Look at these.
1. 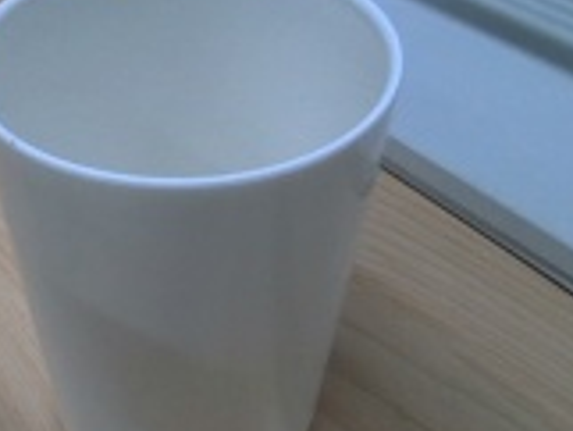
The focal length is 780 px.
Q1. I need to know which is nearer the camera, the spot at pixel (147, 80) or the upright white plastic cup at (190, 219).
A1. upright white plastic cup at (190, 219)

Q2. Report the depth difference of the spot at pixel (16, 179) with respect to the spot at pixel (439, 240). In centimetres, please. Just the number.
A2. -13.5

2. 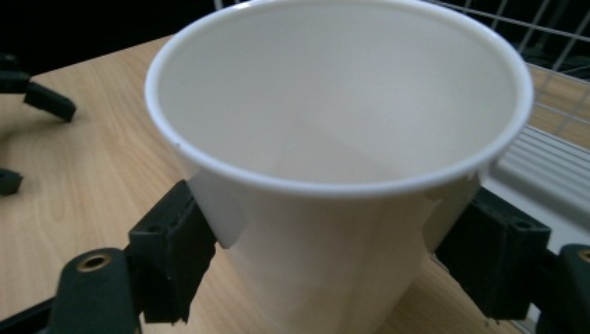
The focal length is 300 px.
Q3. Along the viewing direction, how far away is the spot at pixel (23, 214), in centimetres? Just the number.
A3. 22.2

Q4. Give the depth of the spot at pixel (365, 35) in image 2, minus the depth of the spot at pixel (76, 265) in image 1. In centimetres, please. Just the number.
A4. -4.7

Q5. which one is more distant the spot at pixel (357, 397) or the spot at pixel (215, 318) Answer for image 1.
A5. spot at pixel (357, 397)

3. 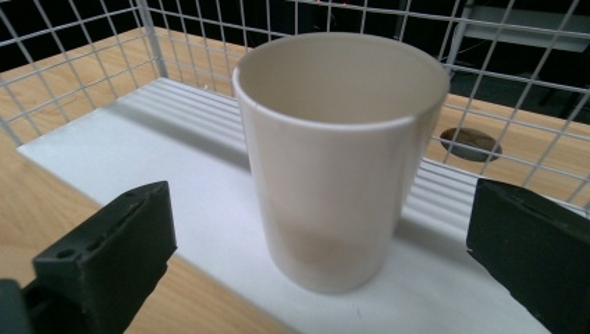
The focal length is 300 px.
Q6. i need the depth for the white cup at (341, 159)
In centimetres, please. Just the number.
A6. 8.4

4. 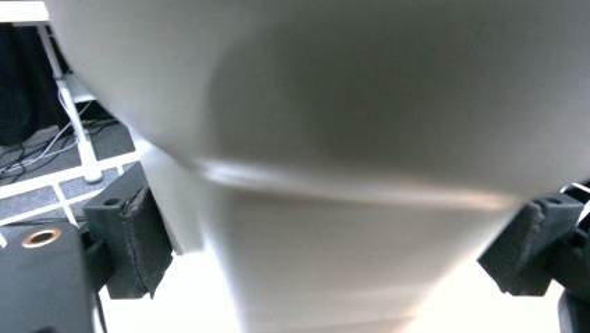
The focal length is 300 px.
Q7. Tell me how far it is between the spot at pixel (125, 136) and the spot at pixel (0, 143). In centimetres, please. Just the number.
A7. 56.1

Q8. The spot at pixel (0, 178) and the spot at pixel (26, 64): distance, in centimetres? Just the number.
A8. 55.6

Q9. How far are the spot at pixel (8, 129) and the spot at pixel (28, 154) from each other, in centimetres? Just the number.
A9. 15.8

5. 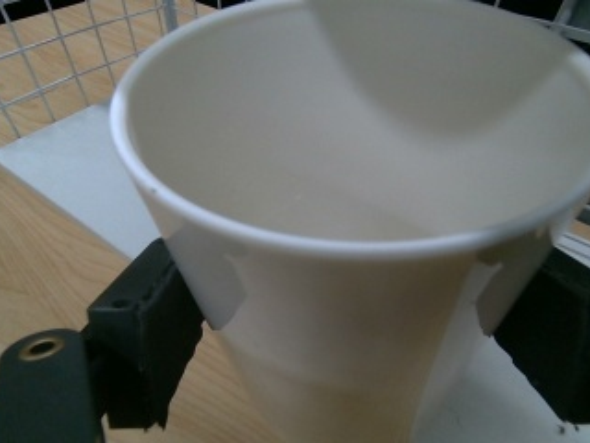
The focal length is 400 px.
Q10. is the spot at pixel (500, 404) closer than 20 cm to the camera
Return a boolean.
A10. True

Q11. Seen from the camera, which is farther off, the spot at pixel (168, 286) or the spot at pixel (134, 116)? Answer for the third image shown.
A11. spot at pixel (134, 116)

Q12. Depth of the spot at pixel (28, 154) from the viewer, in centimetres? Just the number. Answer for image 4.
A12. 153.2

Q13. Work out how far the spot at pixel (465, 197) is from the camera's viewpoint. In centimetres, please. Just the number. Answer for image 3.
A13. 19.4

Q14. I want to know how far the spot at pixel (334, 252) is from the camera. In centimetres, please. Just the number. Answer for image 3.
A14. 11.9

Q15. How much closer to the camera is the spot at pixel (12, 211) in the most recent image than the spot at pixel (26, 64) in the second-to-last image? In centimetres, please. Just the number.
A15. 121.1

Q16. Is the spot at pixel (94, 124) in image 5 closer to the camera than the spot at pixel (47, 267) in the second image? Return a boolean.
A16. False

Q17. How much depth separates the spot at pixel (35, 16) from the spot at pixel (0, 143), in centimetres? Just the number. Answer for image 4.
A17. 43.6

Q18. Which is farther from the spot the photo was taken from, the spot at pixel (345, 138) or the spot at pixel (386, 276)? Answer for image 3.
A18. spot at pixel (386, 276)

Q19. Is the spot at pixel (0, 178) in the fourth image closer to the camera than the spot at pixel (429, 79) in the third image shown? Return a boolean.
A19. False

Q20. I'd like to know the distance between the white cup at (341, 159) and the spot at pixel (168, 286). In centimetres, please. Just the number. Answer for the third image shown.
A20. 14.1

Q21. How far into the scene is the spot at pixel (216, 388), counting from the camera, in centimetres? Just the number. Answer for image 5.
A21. 16.9

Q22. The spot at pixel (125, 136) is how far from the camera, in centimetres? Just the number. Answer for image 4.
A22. 177.7

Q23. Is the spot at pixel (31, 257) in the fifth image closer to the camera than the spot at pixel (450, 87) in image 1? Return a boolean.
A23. True

